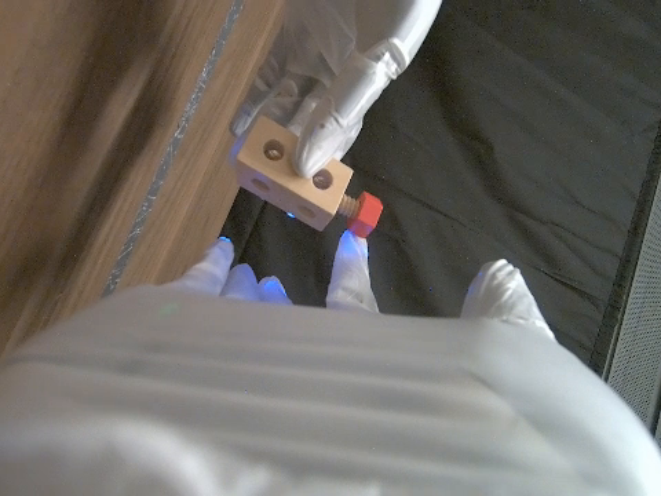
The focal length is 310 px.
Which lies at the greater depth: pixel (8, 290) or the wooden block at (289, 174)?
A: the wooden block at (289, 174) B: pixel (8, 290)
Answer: B
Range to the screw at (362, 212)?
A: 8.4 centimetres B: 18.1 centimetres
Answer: B
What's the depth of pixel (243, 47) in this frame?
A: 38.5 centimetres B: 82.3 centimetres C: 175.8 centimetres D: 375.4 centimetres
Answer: A
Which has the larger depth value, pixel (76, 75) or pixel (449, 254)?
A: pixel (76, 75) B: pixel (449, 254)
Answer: B
